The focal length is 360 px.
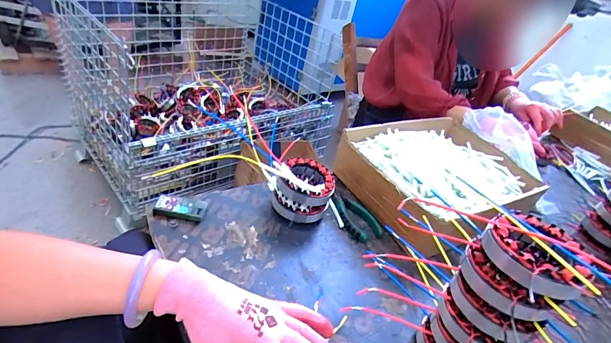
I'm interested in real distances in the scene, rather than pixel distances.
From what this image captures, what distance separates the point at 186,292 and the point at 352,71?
1106mm

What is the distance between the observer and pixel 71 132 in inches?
59.17

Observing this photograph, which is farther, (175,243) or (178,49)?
(178,49)

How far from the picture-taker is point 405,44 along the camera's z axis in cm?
94.5

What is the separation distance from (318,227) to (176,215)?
0.675ft

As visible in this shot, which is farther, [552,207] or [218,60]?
[218,60]

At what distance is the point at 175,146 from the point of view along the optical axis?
1.068 m

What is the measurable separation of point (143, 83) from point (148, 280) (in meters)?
1.422

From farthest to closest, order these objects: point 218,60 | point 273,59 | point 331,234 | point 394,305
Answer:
point 218,60 → point 273,59 → point 331,234 → point 394,305

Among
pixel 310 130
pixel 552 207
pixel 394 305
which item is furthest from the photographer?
pixel 310 130

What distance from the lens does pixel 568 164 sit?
3.065 ft

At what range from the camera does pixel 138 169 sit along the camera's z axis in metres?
1.023

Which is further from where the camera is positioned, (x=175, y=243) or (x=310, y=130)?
(x=310, y=130)

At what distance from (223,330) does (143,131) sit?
1114 millimetres

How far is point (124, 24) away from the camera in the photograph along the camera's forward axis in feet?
4.759

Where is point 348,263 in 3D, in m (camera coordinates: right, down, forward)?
(0.061, 0.129, 0.505)

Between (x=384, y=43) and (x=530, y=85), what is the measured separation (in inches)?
29.98

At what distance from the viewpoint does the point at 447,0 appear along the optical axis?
2.927 feet

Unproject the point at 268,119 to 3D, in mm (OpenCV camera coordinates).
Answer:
(-129, -182, 1253)

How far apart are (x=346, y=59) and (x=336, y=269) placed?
37.19 inches

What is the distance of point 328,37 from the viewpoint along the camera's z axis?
54.40 inches

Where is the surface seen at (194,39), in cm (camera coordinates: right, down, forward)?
(-48.8, -58.2, 158.5)

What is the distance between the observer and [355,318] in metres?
0.440
